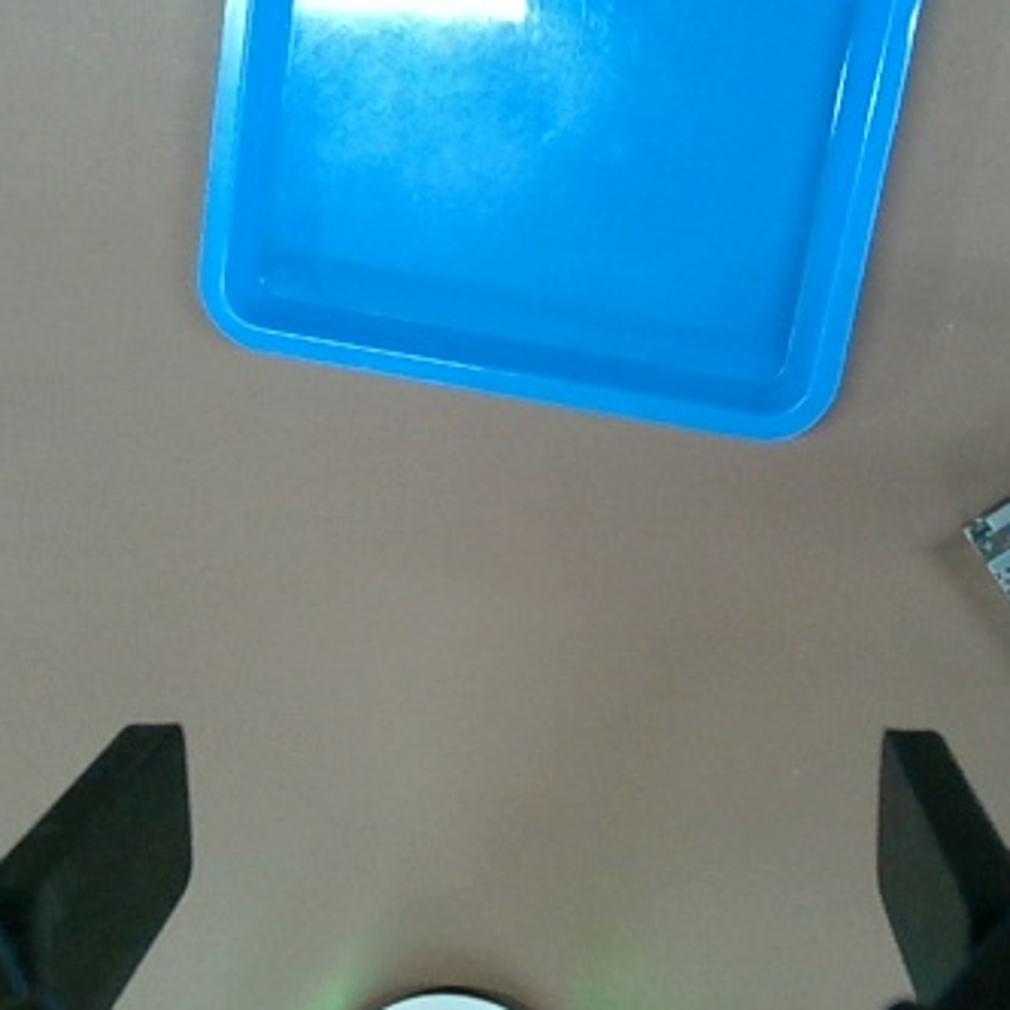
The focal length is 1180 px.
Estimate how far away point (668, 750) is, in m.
0.68
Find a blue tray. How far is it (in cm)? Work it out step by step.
Position in the image: (553, 110)
Edge pixels: (219, 69), (882, 186)
Span in pixels = √((882 - 219)² + (186 - 69)²) = 673 px
Physical span ≈ 33.4 cm
Depth = focal length × physical span / span in pixels = 1180 × 33.4 / 673 = 58.6 cm
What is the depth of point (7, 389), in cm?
64.9
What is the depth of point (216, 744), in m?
0.69
